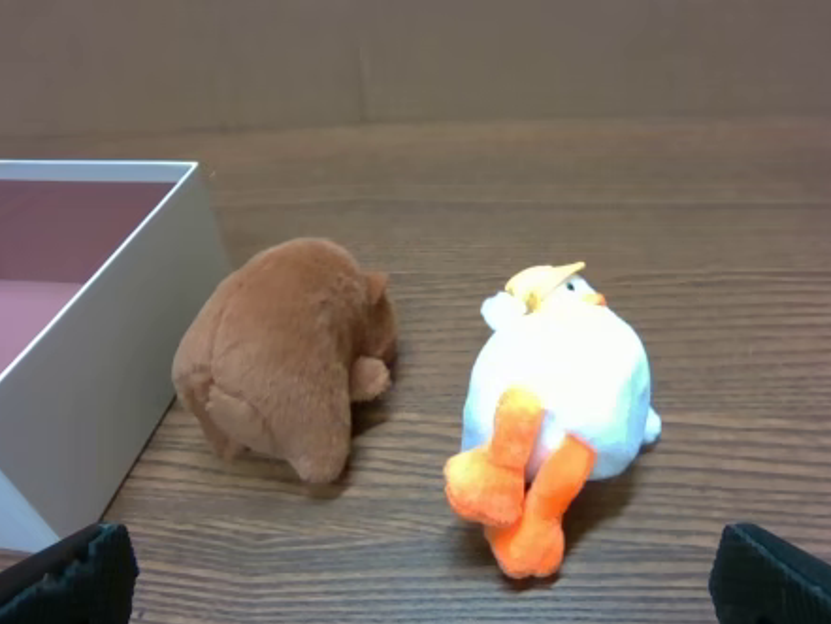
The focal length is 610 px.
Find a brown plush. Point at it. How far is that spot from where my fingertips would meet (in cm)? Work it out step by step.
Where the fingertips would meet: at (413, 561), depth: about 9.5 cm
Brown plush: at (289, 342), depth: about 25.3 cm
Ahead = object depth - fingertip depth = 25.3 - 9.5 = 15.8 cm
Right of the fingertips: about -5.2 cm
Down from the fingertips: about -3.3 cm
Total distance = sqrt(ahead^2 + right^2 + down^2) = sqrt(15.8^2 + (-5.2)^2 + (-3.3)^2) = 17.0 cm
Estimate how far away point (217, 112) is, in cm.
60.8
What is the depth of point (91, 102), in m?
0.61
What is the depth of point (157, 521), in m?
0.28
